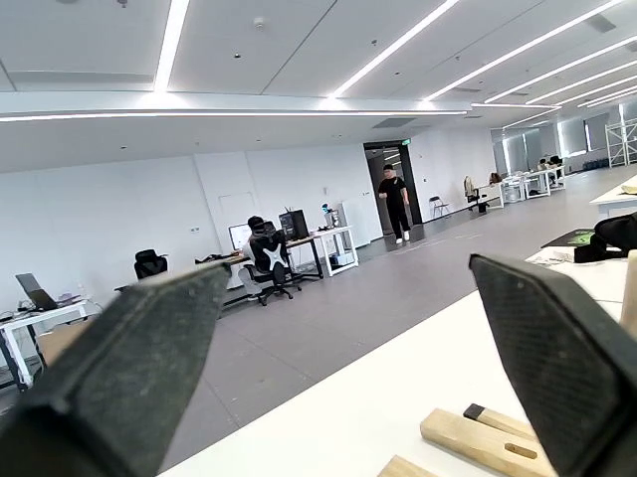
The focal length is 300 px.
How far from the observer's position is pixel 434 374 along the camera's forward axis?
442 mm

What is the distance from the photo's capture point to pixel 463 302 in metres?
0.674

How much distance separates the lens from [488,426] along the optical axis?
0.992 feet

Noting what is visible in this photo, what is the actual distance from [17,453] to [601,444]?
3.63 inches

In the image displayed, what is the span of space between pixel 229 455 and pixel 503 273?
0.439 meters

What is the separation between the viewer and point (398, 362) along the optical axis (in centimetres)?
49.8

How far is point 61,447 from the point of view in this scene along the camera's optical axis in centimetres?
4.6

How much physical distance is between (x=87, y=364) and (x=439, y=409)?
0.375 metres

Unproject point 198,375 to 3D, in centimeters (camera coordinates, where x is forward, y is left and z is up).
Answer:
(7.6, 3.3, -3.1)

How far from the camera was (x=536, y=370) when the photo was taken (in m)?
0.065

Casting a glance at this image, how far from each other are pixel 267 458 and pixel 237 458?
4.3 cm

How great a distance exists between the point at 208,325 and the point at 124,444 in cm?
3.1

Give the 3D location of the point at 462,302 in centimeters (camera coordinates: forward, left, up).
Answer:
(67.4, -29.6, -10.7)

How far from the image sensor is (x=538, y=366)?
64 mm

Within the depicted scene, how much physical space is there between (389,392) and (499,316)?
0.399m

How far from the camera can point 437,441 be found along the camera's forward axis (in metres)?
0.318

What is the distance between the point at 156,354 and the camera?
0.062 meters

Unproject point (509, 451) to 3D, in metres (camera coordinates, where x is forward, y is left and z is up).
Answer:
(0.275, -0.164, -0.181)
